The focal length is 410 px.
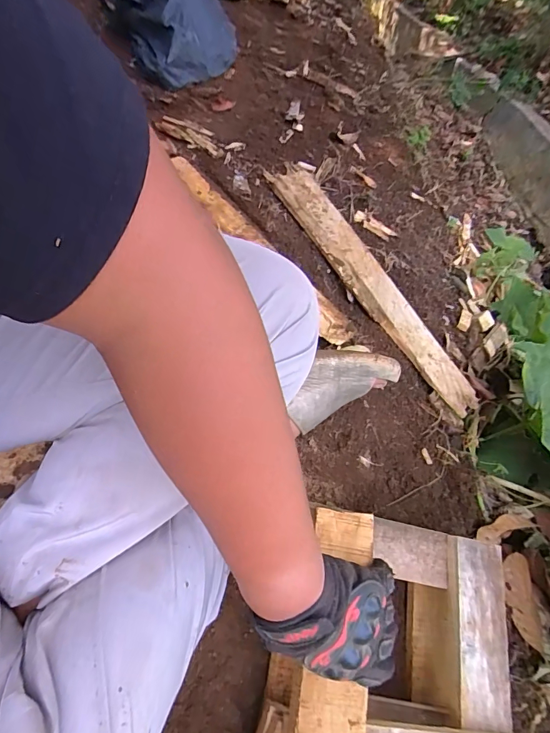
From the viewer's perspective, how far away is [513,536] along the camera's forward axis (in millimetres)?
629

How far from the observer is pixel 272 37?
112.2 cm

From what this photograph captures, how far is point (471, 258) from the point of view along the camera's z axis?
121.1 centimetres

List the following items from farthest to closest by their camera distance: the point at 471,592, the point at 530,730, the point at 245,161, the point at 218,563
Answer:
1. the point at 245,161
2. the point at 530,730
3. the point at 471,592
4. the point at 218,563

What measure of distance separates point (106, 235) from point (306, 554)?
21.9 centimetres

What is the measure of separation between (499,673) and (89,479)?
463mm

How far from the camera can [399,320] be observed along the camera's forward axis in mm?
726

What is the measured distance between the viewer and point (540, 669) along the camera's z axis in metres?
0.570

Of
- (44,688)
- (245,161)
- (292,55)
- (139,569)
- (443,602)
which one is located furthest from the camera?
(292,55)

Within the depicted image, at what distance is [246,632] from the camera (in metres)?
0.432

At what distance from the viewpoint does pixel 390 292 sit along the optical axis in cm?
75.3

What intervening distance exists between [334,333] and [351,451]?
0.578 ft

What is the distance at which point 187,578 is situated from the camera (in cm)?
35.1

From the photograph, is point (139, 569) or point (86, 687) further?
point (139, 569)

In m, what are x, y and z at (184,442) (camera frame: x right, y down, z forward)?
(-0.047, 0.040, 0.211)

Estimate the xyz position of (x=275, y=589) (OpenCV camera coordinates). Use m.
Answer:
(0.000, 0.147, 0.265)

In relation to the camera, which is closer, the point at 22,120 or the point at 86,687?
the point at 22,120

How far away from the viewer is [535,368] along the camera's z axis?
0.690 metres

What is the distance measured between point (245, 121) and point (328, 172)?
207mm

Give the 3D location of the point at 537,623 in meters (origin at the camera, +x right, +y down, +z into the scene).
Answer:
(0.369, 0.364, 0.582)

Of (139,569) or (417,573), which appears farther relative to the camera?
(417,573)

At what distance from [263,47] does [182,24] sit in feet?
0.943

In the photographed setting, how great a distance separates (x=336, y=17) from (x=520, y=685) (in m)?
1.676
